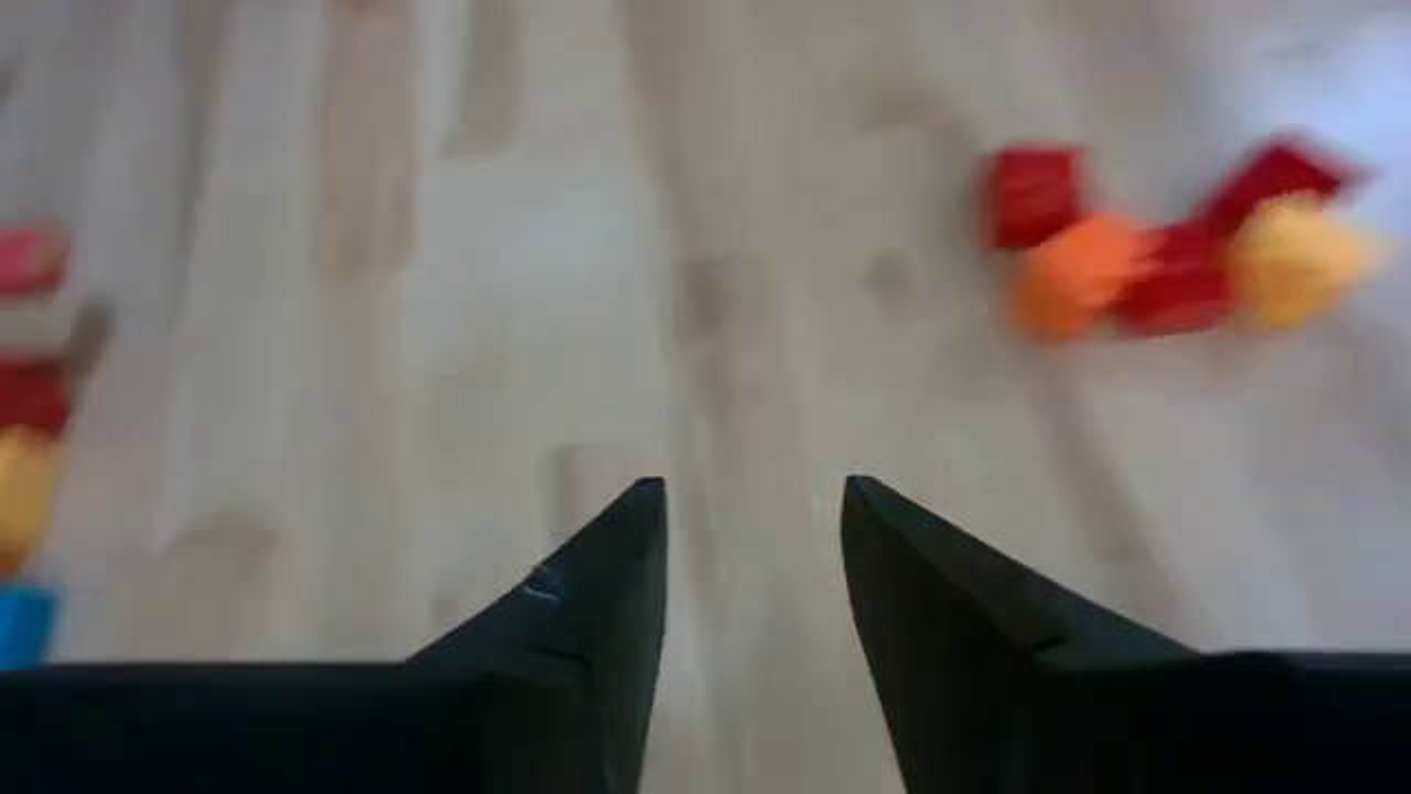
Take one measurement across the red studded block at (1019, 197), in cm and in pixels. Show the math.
True size: about 3.0 cm
Edge pixels: (986, 197), (1079, 197)
Size in pixels = 1079 - 986 = 93 px
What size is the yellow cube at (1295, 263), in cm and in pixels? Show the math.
True size: about 3.5 cm
Edge pixels: (1250, 217), (1334, 302)
Size in pixels = sqrt((1334 - 1250)^2 + (302 - 217)^2) = 120 px
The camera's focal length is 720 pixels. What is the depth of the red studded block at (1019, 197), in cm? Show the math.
Distance from the camera = focal length * true size / size in pixels = 720 * 3.0 / 93 = 23.2 cm
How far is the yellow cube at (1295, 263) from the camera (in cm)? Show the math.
Distance from the camera = focal length * true size / size in pixels = 720 * 3.5 / 120 = 21.0 cm
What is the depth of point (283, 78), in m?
0.314
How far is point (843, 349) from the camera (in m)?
0.249
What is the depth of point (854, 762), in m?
0.198
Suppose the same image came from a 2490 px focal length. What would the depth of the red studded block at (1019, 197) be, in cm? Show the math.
Distance from the camera = focal length * true size / size in pixels = 2490 * 3.0 / 93 = 80.3 cm
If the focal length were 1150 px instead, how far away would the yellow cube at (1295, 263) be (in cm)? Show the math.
Distance from the camera = focal length * true size / size in pixels = 1150 * 3.5 / 120 = 33.5 cm
